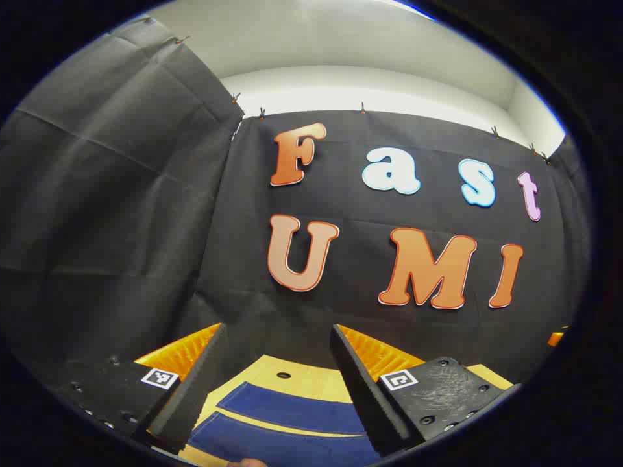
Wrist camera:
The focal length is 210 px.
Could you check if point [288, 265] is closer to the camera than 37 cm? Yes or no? no
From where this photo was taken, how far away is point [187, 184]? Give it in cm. 72.1 cm
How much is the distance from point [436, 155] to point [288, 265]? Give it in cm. 77.5 cm
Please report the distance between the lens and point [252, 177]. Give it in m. 0.852 m
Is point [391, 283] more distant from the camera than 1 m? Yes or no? no
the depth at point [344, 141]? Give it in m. 0.758 m
